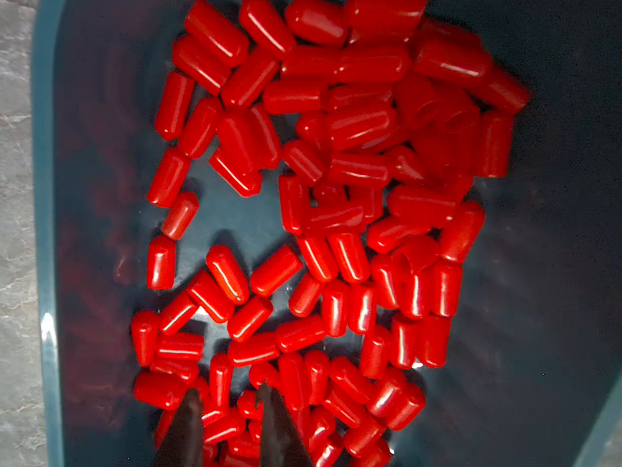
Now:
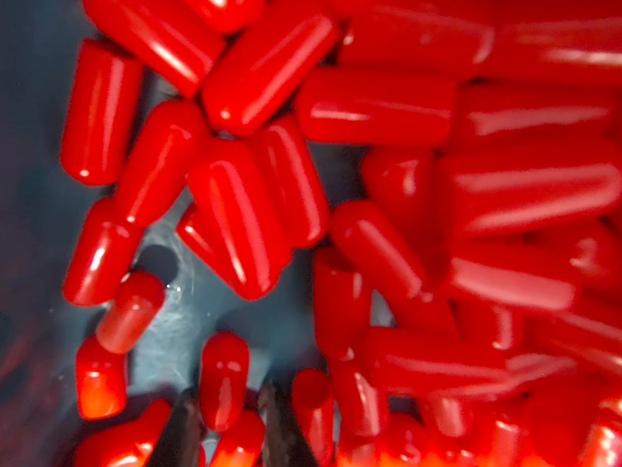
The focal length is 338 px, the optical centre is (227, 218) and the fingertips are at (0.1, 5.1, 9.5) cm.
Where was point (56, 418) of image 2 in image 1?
[135, 284]
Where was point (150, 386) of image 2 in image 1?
[187, 277]
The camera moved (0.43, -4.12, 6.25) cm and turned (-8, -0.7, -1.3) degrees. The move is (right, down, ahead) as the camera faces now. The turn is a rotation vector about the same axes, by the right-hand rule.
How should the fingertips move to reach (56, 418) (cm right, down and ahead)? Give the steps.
Same point in image 1: (135, 284)
Lens distortion: small
Without the rotation = (135, 284) rotated by (8, 0.7, 1.3) degrees = (140, 234)
Disparity in y = 234 − 418 = -184 px
Pixels from centre = 234 − 218 = 16 px
Depth = (focal length × move down − pixels from centre × move ahead) / disparity = (338 × (-4.12) − 16 × 6.25) / (-184) = (-1392.56 − 100) / (-184) = -1492.56 / (-184) = 8.1 cm
Right of the camera ≈ -4.1 cm
Down from the camera ≈ 4.5 cm
From the fingertips = (right, down, depth) − fingertips = (-4.1, 4.5, 8.1) − (0.1, 5.1, 9.5) = (-4.2, -0.6, -1.4) cm
Between the fingers? maybe
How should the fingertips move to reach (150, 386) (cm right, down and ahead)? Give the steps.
Same point in image 1: (187, 277)
Lens distortion: small
Without the rotation = (187, 277) rotated by (8, 0.7, 1.3) degrees = (191, 228)
Disparity in y = 228 − 386 = -158 px
Pixels from centre = 228 − 218 = 10 px
Depth = (focal length × move down − pixels from centre × move ahead) / disparity = (338 × (-4.12) − 10 × 6.25) / (-158) = (-1392.56 − 62.5) / (-158) = -1455.06 / (-158) = 9.2 cm
Right of the camera ≈ -2.1 cm
Down from the camera ≈ 4.3 cm
From the fingertips = (right, down, depth) − fingertips = (-2.1, 4.3, 9.2) − (0.1, 5.1, 9.5) = (-2.2, -0.8, -0.3) cm
Between the fingers? maybe
